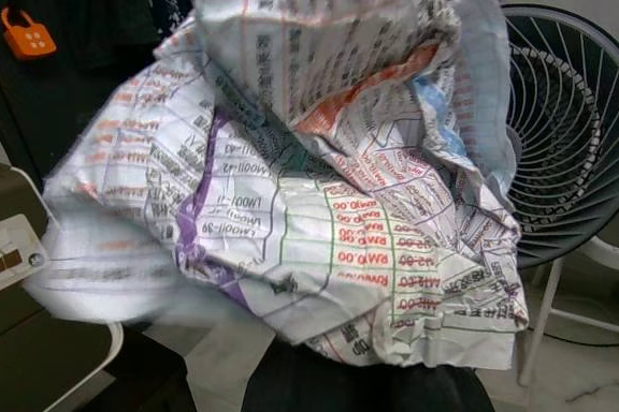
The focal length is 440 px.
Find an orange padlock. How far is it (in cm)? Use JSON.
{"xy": [30, 42], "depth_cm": 73.6}
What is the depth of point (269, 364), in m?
0.064
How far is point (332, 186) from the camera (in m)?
0.081
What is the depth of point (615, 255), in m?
0.781
